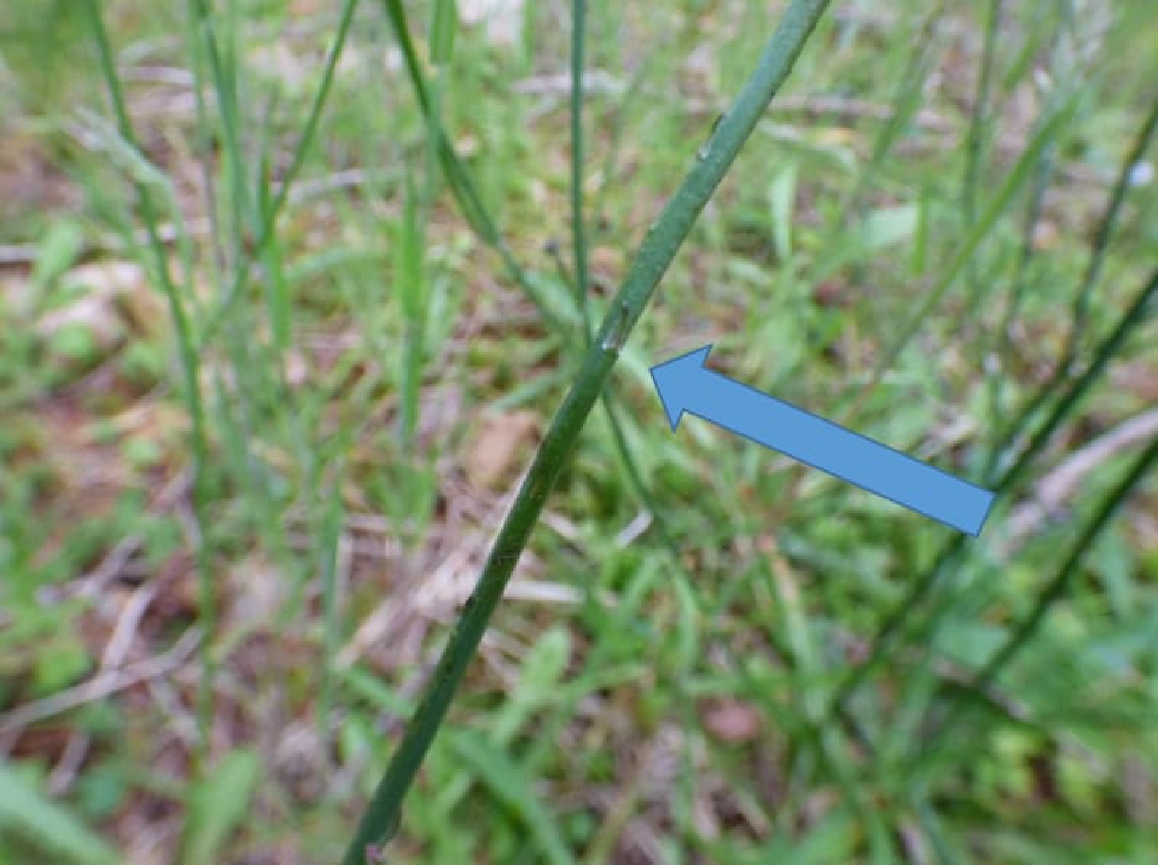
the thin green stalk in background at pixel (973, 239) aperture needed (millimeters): 4
